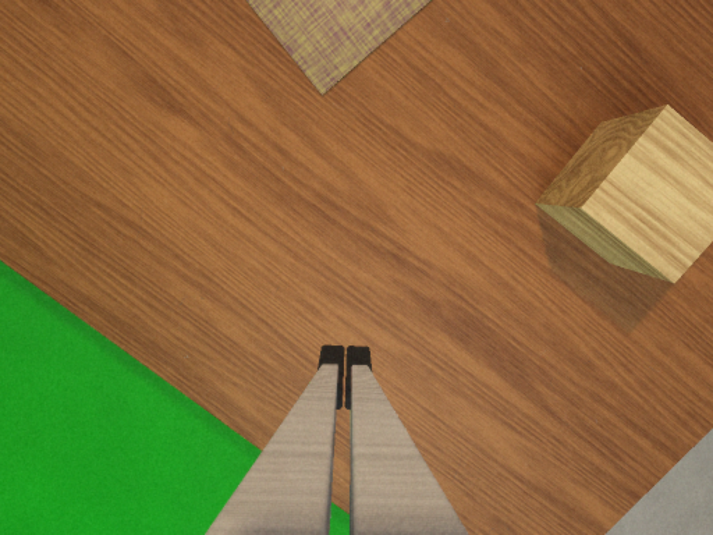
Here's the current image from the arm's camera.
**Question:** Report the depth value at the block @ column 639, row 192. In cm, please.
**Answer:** 21.2 centimetres

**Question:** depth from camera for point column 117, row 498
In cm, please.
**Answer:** 38.0 centimetres

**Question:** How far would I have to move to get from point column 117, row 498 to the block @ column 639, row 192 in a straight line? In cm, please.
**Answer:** 42.2 centimetres

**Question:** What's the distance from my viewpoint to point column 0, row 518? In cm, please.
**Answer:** 30.9 centimetres

